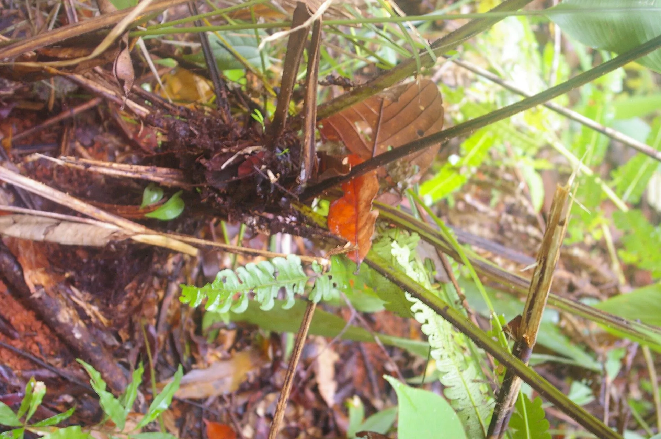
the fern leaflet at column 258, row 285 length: 9cm.
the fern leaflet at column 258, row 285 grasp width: 3cm.
